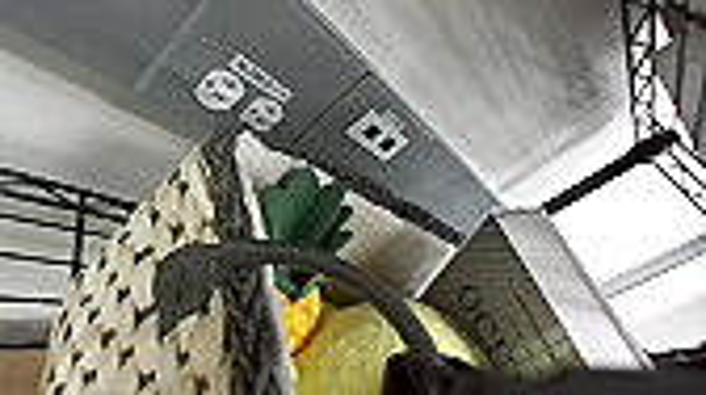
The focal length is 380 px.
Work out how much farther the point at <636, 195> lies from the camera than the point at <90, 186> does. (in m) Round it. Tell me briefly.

I'd say 0.45 m.

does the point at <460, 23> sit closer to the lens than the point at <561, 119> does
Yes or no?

Yes

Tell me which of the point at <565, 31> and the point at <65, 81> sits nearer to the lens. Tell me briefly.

Should be the point at <65, 81>.

